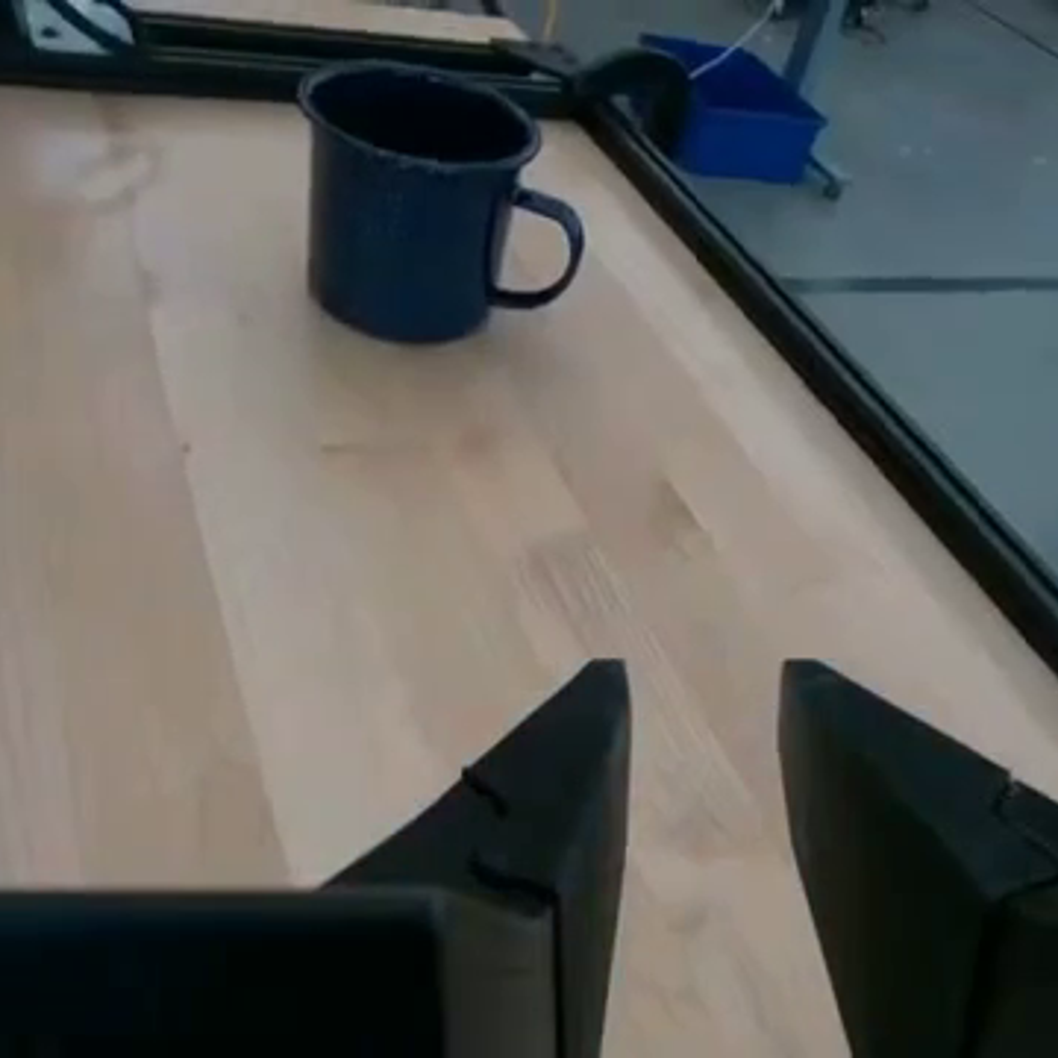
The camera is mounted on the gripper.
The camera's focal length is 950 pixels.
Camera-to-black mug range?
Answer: 0.382 metres
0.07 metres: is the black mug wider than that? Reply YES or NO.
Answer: YES
